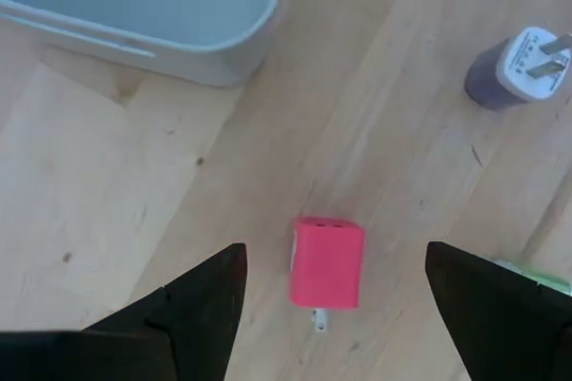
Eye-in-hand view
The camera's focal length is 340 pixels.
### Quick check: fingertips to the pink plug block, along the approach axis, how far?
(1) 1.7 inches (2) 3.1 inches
1

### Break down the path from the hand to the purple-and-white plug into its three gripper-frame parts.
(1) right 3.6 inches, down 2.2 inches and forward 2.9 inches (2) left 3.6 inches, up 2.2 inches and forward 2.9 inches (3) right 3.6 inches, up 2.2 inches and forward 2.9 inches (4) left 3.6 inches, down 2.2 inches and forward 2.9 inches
3

